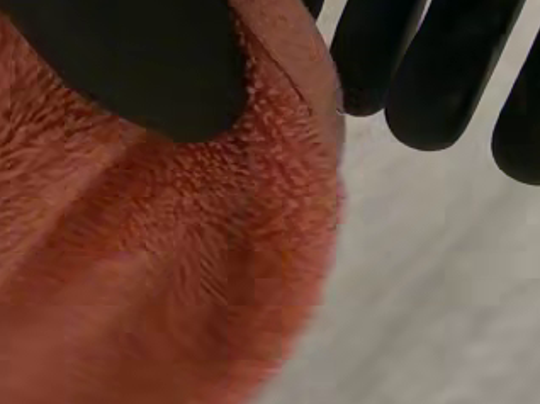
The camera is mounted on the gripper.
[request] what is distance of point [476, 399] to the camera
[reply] About 22.2 inches
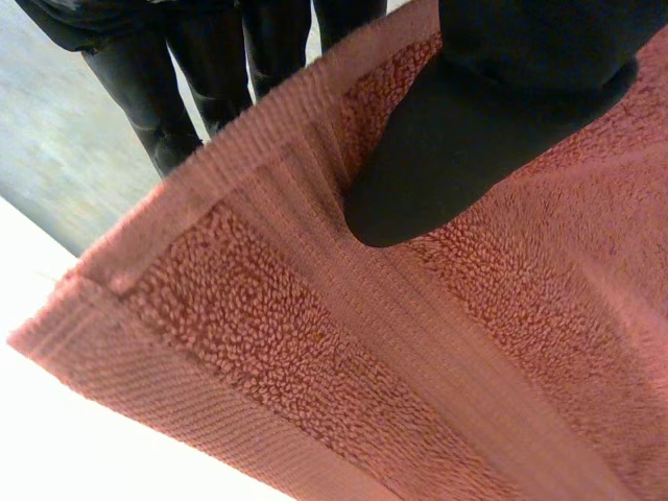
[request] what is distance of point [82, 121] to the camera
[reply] About 26.3 inches
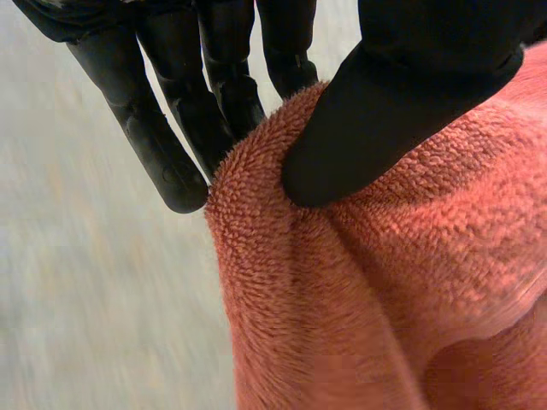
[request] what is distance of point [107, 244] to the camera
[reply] About 23.6 inches
